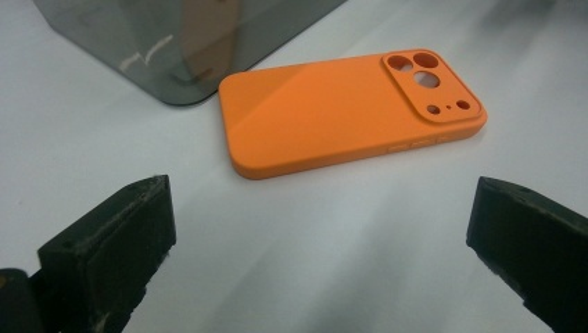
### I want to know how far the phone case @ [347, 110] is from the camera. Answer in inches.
6.9

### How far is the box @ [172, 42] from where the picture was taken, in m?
0.158

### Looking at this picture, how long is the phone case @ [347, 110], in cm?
15.0

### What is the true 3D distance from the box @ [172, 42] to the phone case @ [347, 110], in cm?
10.2

